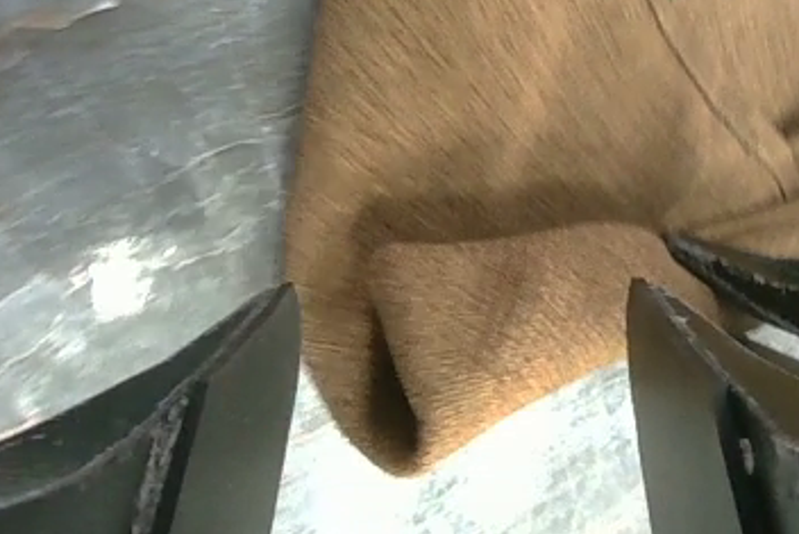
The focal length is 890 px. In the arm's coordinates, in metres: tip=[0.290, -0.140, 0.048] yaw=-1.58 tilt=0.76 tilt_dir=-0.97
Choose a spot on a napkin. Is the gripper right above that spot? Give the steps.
Napkin: pixel (414, 376)
Where the gripper would land: (336, 215)
Offset right in the image ~ 0.001 m
Offset up in the image ~ -0.026 m
Image right, in the arm's axes = (cos(yaw), sin(yaw)) = (cos(-1.58), sin(-1.58)) = (-0.009, -1.000)
Image up, in the arm's axes = (-sin(yaw), cos(yaw)) = (1.000, -0.009)
Move = offset right * image right + offset up * image up = 0.001 * (-0.009, -1.000) + (-0.026) * (1.000, -0.009) = (-0.026, -0.001) m
New position = tip + move = (0.290, -0.140) + (-0.026, -0.001) = (0.264, -0.141) m
Distance to move = sqrt((-0.026)**2 + (-0.001)**2) = 0.026 m
Lined up (within 0.02 m)? 0.026 >= 0.02, so no
